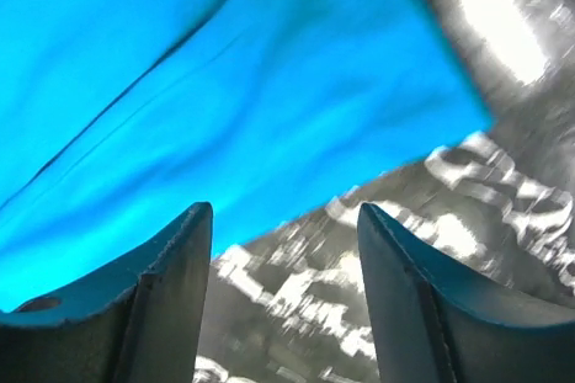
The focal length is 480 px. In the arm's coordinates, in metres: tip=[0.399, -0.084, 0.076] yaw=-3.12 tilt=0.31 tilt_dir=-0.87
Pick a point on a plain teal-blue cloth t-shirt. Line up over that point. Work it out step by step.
Plain teal-blue cloth t-shirt: pixel (134, 35)
Spot straight below the gripper: (316, 103)
Offset right in the image ≈ -0.075 m
Offset up in the image ≈ 0.028 m
Image right, in the arm's axes = (cos(yaw), sin(yaw)) = (cos(-3.12), sin(-3.12)) = (-1.000, -0.022)
Image up, in the arm's axes = (-sin(yaw), cos(yaw)) = (0.022, -1.000)
Move = offset right × image right + offset up × image up = -0.075 × (-1.000, -0.022) + 0.028 × (0.022, -1.000) = (0.076, -0.026) m
New position = tip + move = (0.399, -0.084) + (0.076, -0.026) = (0.475, -0.110) m
Length of the move = √(0.076² + (-0.026)²) = 0.080 m
Lined up already (within 0.02 m)? 0.080 ≥ 0.02, so no
